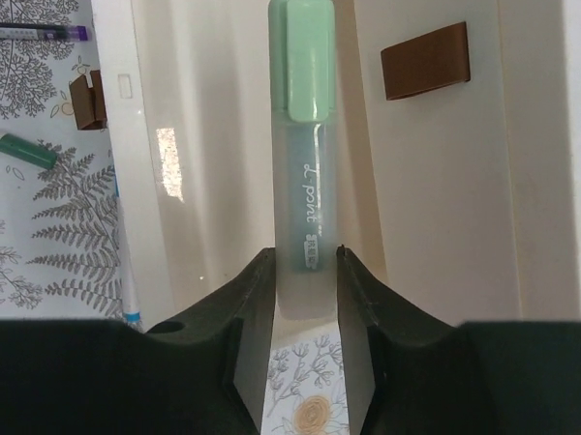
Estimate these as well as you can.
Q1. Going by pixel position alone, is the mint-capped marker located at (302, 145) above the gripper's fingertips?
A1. Yes.

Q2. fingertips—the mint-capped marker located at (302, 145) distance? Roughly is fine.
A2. Approximately 4 cm.

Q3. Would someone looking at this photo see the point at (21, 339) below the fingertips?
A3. Yes.

